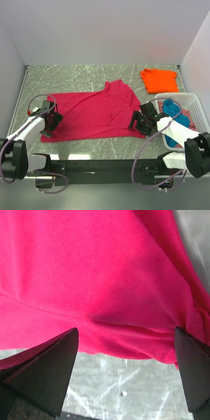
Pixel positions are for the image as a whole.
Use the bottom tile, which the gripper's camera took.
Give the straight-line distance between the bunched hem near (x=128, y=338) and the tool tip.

Roughly 9 mm.

